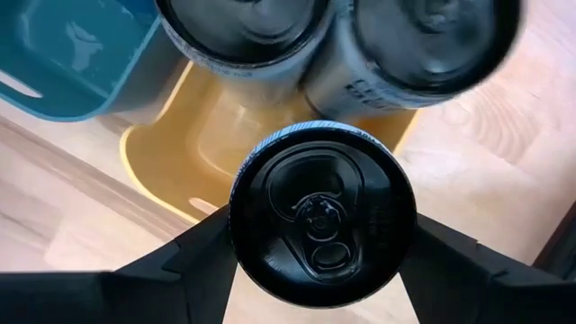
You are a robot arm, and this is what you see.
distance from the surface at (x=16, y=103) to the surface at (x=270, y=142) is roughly 16.3 centimetres
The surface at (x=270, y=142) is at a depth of 8.3 centimetres.
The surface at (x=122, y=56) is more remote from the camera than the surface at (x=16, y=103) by 7.4 centimetres.
